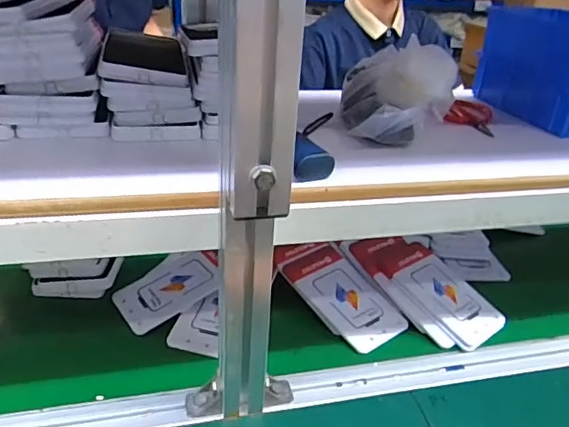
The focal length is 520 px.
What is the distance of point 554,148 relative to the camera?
1.924ft

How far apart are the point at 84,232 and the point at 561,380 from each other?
1.756 ft

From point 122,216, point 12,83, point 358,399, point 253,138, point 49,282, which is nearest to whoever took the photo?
point 253,138

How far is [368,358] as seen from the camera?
59.7 centimetres

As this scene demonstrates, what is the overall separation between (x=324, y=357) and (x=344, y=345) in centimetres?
2.8

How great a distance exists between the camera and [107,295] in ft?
2.161

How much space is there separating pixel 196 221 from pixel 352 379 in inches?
10.49

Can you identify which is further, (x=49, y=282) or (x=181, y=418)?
(x=49, y=282)

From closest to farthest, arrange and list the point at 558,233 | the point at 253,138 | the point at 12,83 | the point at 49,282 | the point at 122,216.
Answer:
the point at 253,138
the point at 122,216
the point at 12,83
the point at 49,282
the point at 558,233

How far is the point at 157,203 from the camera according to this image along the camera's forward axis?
0.429 m

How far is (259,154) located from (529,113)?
17.91 inches

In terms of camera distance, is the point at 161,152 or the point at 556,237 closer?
the point at 161,152

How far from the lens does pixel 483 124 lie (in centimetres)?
63.0

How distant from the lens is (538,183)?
51.6cm

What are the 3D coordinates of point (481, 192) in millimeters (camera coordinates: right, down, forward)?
(192, -21, 506)

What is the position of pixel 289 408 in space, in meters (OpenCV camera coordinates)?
(0.005, 0.197, 0.524)

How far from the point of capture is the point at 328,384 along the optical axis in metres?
0.559

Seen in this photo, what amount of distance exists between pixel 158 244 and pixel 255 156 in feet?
0.477

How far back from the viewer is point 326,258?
70.4cm

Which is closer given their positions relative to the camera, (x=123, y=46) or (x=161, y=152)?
(x=161, y=152)

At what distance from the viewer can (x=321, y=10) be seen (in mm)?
1233

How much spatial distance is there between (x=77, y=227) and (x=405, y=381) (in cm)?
38.4

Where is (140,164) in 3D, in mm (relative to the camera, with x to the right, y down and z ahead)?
(-152, -52, 549)
